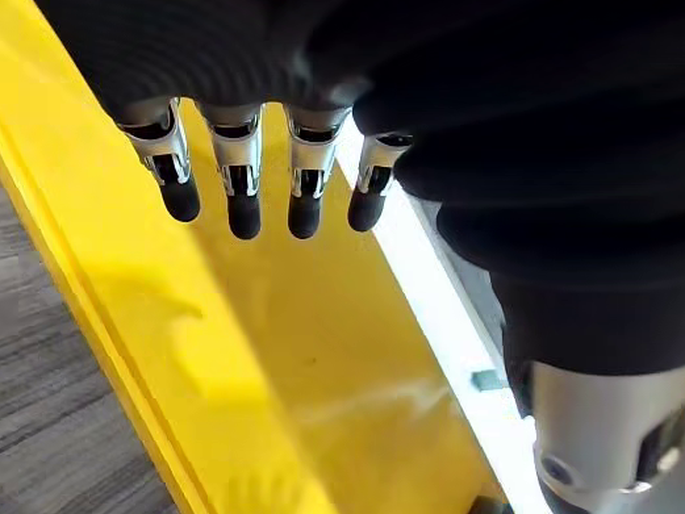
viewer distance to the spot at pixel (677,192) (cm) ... 5
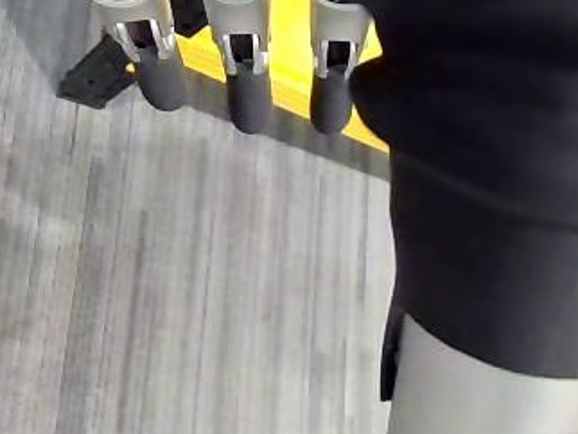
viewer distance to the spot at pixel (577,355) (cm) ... 6
